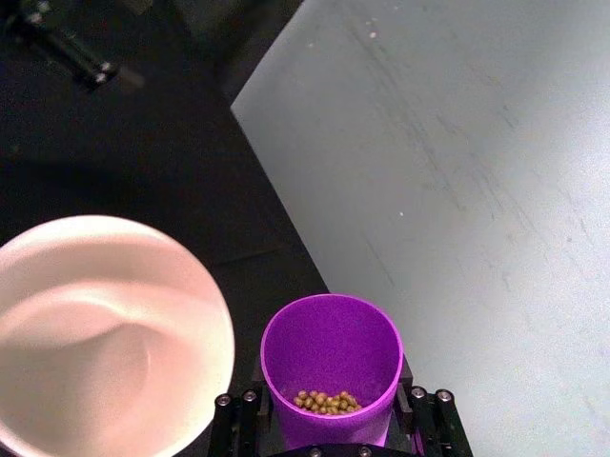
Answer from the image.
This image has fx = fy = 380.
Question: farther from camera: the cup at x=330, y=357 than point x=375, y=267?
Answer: nope

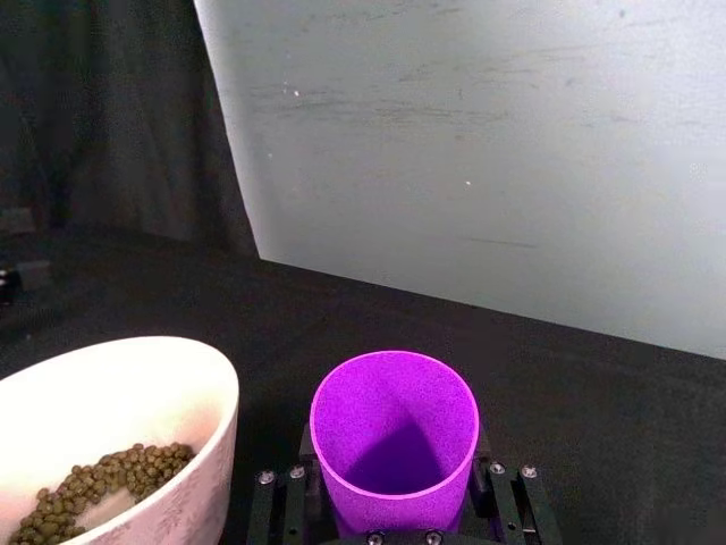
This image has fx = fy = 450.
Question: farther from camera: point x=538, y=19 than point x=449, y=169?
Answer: nope

